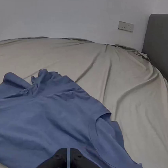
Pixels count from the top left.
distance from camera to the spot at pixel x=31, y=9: 43.0in.
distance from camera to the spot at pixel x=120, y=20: 44.4in.
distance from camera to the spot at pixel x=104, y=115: 13.2in.
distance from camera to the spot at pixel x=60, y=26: 48.3in.
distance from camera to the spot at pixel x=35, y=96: 15.1in.
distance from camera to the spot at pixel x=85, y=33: 49.6in.
